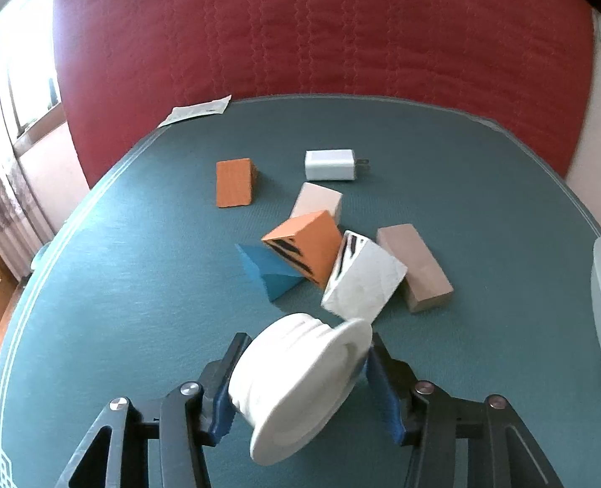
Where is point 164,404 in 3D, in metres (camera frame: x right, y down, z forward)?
(-0.043, 0.048, 0.060)

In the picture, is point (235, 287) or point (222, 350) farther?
point (235, 287)

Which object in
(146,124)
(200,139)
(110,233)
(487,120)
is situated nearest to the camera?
(110,233)

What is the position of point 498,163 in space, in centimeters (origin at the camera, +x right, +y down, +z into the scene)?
(28.0, -12.2, 27.8)

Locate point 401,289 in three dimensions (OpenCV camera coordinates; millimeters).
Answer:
(61, 27, 147)

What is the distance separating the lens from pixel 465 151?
11.60 inches

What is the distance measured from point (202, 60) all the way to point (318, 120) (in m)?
0.356

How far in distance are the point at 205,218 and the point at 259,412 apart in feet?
0.590

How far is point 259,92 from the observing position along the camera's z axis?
0.517 m

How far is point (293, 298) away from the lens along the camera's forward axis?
0.497ft

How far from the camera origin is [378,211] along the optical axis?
0.672 feet

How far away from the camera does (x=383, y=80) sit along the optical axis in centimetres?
47.6

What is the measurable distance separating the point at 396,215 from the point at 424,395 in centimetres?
15.7

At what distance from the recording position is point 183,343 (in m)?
0.133

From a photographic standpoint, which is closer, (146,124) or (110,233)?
(110,233)

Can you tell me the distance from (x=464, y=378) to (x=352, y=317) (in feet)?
0.245

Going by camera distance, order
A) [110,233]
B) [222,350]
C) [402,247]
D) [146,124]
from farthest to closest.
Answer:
[146,124] > [110,233] > [402,247] > [222,350]

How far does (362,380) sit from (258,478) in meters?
0.072

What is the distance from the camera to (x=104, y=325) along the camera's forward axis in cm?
14.1

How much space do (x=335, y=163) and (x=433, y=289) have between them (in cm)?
13.9

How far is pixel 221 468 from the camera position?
3.29 inches

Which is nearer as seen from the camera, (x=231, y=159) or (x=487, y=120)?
(x=231, y=159)

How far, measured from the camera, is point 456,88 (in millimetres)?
454
